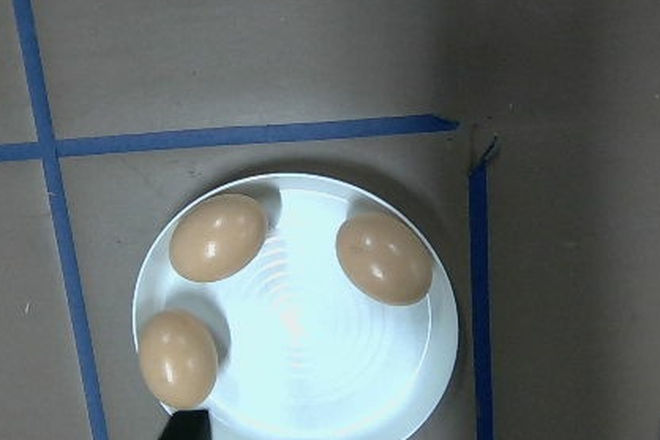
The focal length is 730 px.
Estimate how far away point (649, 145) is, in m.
0.385
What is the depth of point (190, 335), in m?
0.401
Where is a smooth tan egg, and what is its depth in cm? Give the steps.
Location: (177, 357)
Edge pixels: (139, 359), (217, 359)
Apparent size = 217 - 139 = 78 px
True size: about 4.1 cm
Distance from the camera = focal length * true size / apparent size = 730 * 4.1 / 78 = 38.4 cm
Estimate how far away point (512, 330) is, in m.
0.417
